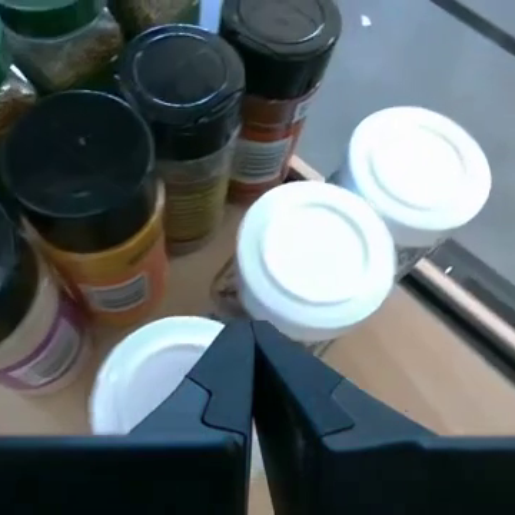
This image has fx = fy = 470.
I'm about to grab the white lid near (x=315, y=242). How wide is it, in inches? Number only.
1.7

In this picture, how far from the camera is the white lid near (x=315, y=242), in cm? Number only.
12.8

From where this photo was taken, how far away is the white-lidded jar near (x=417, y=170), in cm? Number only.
14.0

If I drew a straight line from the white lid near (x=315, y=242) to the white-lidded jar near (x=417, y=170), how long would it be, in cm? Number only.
4.2

